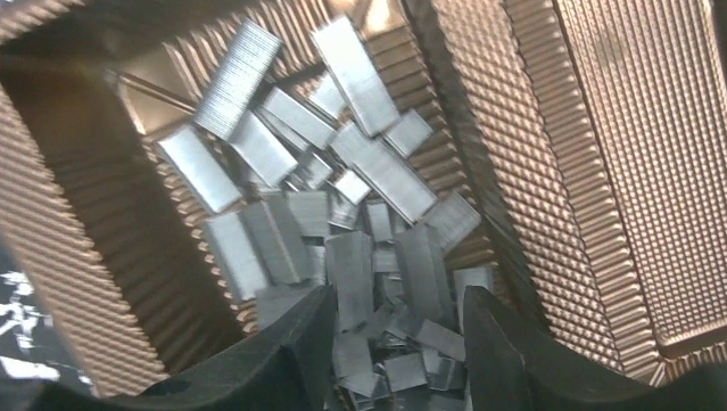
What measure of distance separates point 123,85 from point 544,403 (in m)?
0.144

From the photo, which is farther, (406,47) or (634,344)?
(634,344)

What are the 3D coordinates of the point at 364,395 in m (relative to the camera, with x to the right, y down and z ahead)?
(0.001, 0.067, 0.171)

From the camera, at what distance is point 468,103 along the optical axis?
11.2 cm

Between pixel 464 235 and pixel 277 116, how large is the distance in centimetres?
6.8

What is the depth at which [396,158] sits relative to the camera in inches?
5.89

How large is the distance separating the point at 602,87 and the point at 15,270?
0.206m

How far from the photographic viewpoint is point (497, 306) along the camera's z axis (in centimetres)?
11.5

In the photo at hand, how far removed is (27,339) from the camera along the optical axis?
186mm

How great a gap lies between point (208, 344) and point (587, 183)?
12.8 centimetres

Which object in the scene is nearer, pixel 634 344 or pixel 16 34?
pixel 16 34

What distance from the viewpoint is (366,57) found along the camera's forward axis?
145 millimetres

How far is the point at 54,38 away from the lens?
12.1 cm

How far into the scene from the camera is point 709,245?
0.156 meters

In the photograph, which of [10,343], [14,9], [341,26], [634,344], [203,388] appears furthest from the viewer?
[10,343]

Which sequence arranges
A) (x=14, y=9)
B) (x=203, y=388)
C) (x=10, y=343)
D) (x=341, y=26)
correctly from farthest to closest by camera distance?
1. (x=10, y=343)
2. (x=341, y=26)
3. (x=14, y=9)
4. (x=203, y=388)

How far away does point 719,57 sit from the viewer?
0.143 metres

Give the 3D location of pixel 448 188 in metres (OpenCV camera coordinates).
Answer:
(0.027, -0.005, 0.154)

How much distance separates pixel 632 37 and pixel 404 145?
0.076m

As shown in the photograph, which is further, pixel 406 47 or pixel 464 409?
pixel 464 409

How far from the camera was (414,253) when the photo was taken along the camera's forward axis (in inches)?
6.11

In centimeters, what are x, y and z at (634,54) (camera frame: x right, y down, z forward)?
(8.3, -4.6, 14.5)
